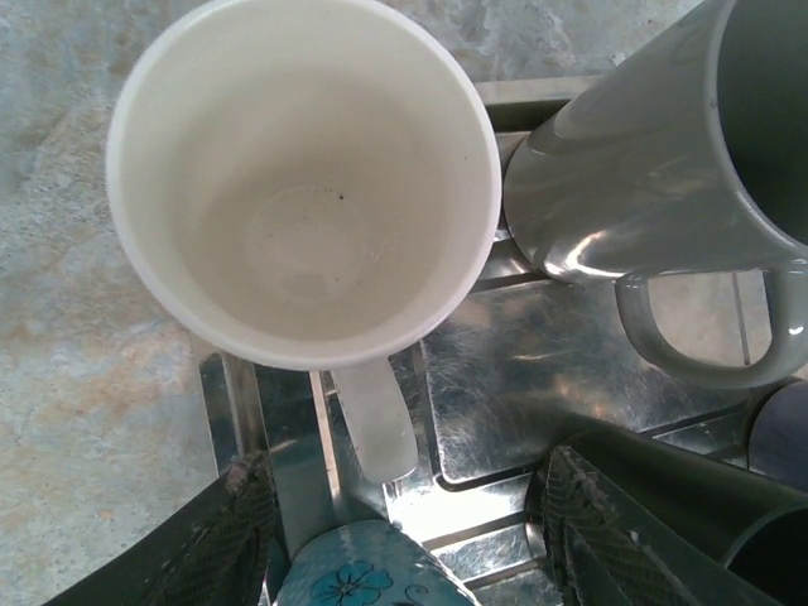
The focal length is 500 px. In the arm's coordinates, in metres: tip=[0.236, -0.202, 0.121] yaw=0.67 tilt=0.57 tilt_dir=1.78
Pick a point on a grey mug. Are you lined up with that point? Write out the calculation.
Grey mug: at (657, 138)
Where the gripper would land: (332, 393)
Error right in the image ≈ 0.074 m
Error up in the image ≈ 0.077 m
Image right, in the arm's axes = (cos(yaw), sin(yaw)) = (cos(0.67), sin(0.67)) = (0.784, 0.621)
Image up, in the arm's axes = (-sin(yaw), cos(yaw)) = (-0.621, 0.784)
Move = error right · image right + error up · image up = 0.074 · (0.784, 0.621) + 0.077 · (-0.621, 0.784) = (0.010, 0.106) m
Target = tip + move = (0.236, -0.202) + (0.010, 0.106) = (0.246, -0.096) m
Distance to move = √(0.010² + 0.106²) = 0.106 m
Lined up (within 0.02 m)? 0.106 ≥ 0.02, so no
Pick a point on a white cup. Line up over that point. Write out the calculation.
White cup: at (303, 191)
Where the gripper would land: (332, 393)
Error right in the image ≈ -0.012 m
Error up in the image ≈ 0.080 m
Image right, in the arm's axes = (cos(yaw), sin(yaw)) = (cos(0.67), sin(0.67)) = (0.784, 0.621)
Image up, in the arm's axes = (-sin(yaw), cos(yaw)) = (-0.621, 0.784)
Move = error right · image right + error up · image up = -0.012 · (0.784, 0.621) + 0.080 · (-0.621, 0.784) = (-0.059, 0.055) m
Target = tip + move = (0.236, -0.202) + (-0.059, 0.055) = (0.177, -0.147) m
Distance to move = √((-0.059)² + 0.055²) = 0.081 m
Lined up to begin with (within 0.02 m)? 0.081 ≥ 0.02, so no
